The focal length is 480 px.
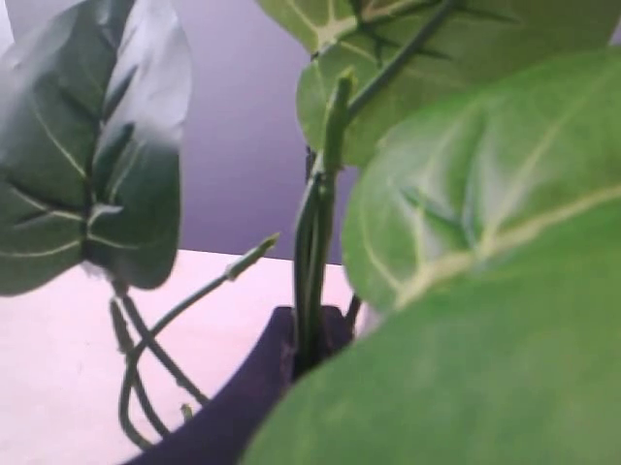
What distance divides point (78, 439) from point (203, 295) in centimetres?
20.7

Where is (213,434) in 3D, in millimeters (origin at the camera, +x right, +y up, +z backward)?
(-13, -30, -65)

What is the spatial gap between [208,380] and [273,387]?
36.8 cm

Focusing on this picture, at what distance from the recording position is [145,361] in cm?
44.5

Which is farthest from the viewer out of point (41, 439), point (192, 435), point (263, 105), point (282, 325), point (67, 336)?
point (263, 105)

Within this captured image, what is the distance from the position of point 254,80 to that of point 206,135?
144 mm

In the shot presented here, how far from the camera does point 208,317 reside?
511mm

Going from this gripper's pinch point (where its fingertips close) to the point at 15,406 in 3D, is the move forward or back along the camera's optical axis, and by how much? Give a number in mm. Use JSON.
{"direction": "forward", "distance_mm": 278}

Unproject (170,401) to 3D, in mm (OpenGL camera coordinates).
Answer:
(-114, -156, -396)

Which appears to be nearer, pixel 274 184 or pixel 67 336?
pixel 67 336

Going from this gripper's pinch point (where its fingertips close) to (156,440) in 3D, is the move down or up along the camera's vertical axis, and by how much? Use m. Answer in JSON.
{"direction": "down", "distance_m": 0.138}

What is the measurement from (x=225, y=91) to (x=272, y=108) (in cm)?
9.0

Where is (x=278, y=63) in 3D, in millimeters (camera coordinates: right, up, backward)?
(-51, 250, -806)

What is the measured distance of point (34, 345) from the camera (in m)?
0.477

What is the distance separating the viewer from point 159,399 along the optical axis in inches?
15.69

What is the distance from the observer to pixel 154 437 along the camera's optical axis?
14.26 inches

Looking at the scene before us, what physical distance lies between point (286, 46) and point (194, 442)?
791mm

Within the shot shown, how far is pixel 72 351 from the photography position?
0.466m

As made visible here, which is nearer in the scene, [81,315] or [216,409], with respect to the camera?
[216,409]

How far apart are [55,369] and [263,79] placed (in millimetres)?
553

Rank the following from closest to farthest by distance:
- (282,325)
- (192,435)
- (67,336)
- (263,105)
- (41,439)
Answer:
(192,435) < (282,325) < (41,439) < (67,336) < (263,105)

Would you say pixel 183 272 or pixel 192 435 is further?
pixel 183 272

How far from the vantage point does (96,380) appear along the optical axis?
425 millimetres

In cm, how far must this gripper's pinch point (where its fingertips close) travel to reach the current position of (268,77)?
75.0

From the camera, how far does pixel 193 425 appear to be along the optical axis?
0.068m

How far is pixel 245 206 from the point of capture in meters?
0.928

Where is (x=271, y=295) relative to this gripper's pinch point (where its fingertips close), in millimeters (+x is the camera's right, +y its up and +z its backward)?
(-43, -64, -426)
